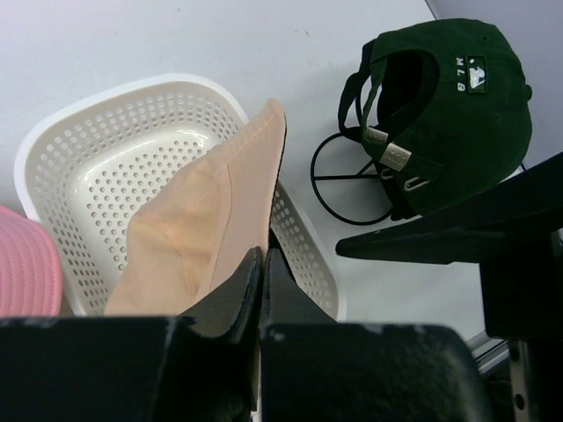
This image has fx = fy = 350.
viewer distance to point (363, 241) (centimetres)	16.7
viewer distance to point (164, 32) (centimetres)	48.8
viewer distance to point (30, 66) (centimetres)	43.4
